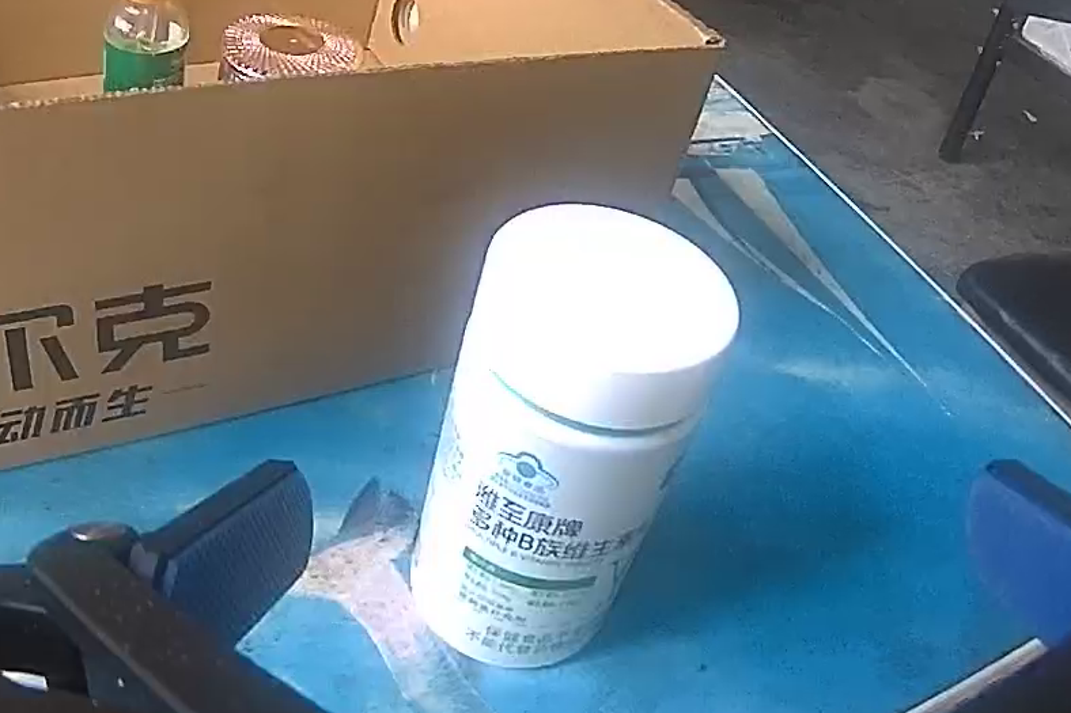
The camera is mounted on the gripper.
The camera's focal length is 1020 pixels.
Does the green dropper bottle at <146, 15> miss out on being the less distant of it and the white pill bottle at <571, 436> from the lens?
yes
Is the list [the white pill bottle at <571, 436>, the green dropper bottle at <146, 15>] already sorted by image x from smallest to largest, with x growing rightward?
no
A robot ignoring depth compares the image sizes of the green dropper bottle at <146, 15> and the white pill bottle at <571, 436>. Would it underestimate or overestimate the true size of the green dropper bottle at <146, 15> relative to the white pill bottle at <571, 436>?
underestimate
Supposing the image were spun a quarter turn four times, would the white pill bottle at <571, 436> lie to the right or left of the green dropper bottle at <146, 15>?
right
